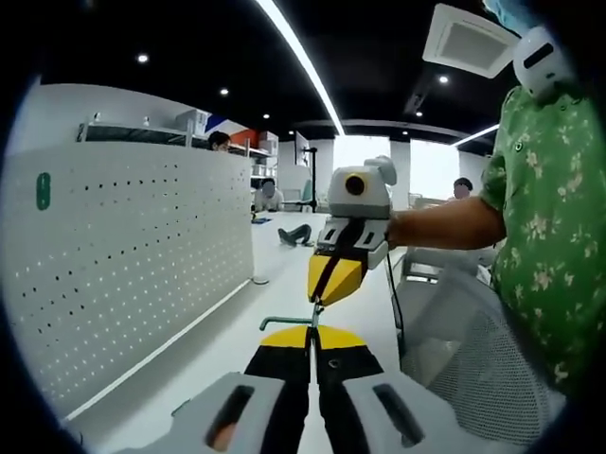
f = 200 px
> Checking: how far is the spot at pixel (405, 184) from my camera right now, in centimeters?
496.0
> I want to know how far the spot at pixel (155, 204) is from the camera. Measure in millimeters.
266
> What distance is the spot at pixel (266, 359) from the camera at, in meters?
0.072
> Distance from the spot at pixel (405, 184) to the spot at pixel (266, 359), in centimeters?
575.4
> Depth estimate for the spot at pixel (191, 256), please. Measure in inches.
14.2
